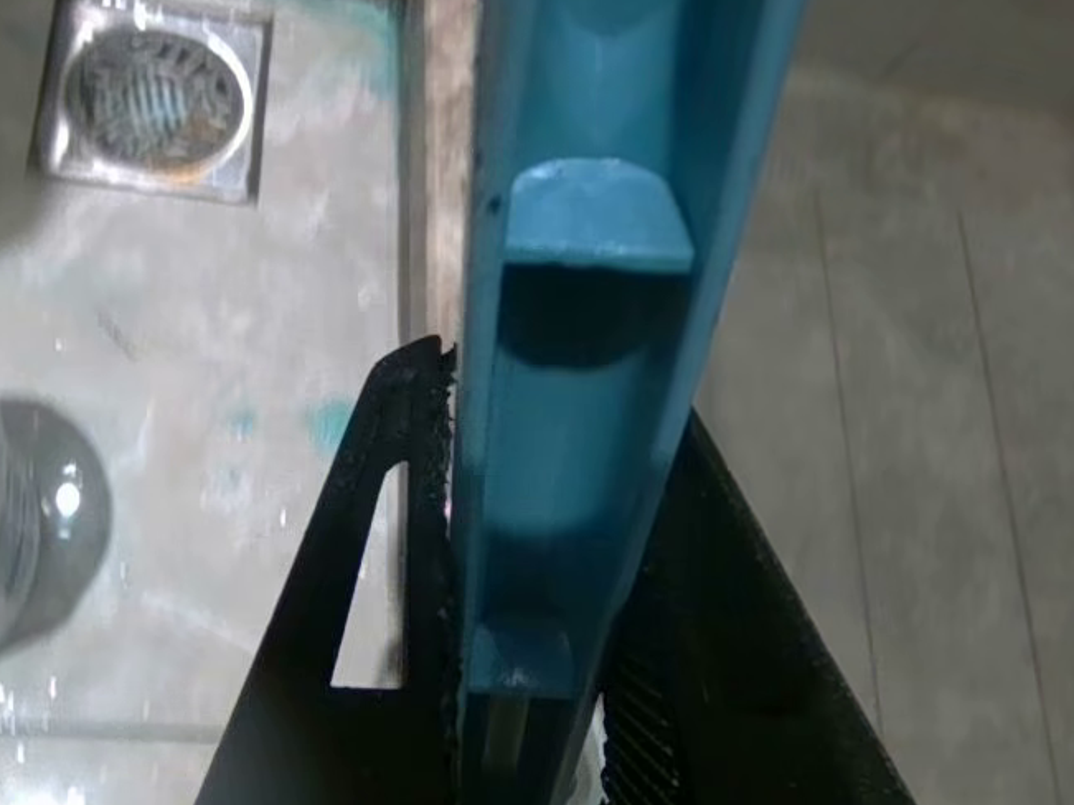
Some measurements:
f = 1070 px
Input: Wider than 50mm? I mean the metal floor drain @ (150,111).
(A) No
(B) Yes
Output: B
